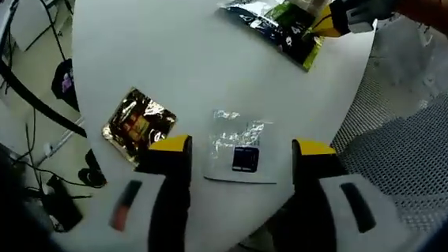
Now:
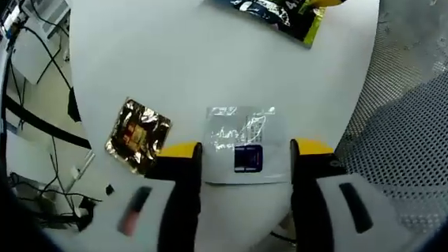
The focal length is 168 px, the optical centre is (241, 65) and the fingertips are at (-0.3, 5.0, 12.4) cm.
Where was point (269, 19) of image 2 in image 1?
[275, 40]
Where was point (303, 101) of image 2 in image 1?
[296, 116]
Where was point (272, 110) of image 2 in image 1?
[270, 120]
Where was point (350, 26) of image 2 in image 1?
[344, 57]
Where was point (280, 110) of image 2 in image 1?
[276, 121]
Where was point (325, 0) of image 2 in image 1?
[327, 31]
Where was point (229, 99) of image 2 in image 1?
[231, 104]
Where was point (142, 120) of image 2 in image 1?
[146, 111]
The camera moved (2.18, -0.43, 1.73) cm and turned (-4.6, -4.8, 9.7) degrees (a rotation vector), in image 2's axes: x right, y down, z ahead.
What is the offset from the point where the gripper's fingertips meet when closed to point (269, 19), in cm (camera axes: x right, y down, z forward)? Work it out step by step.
Match in image 1: (275, 40)
Lens distortion: small
With the camera's turn undone = (275, 40) rotated by (4.6, 4.8, -9.7) degrees = (285, 19)
Parallax in x = 285 - 269 = 16 px
Pixels from centre = 285 - 241 = 44 px
Depth = (focal length * move right - pixels from centre * move ahead) / parallax = (168 * 2.18 - 44 * 1.73) / 16 = (366.24 - 76.12) / 16 = 290.12 / 16 = 18.1 cm
Right of the camera ~ 3.1 cm
Down from the camera ~ -5.2 cm
Offset = (right, down, depth) - fingertips = (3.1, -5.2, 18.1) - (-0.3, 5.0, 12.4) = (3.4, -10.2, 5.7) cm
Is that point where the fingertips would close? no
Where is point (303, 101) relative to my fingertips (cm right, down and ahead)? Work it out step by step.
Match in image 1: (296, 116)
Lens distortion: too large to triangulate
Depth by eye ~ 14.0 cm
Right of the camera ~ 5.5 cm
Down from the camera ~ 3.2 cm
Offset = (right, down, depth) - fingertips = (5.5, 3.2, 14.0) - (-0.3, 5.0, 12.4) = (5.8, -1.8, 1.6) cm
Is that point where the fingertips would close? no
